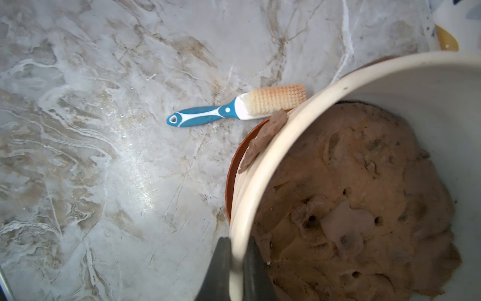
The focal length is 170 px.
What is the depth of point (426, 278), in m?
0.141
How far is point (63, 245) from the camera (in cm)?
24.8
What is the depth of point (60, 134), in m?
0.243
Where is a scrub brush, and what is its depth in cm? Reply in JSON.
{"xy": [254, 104], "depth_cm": 22.7}
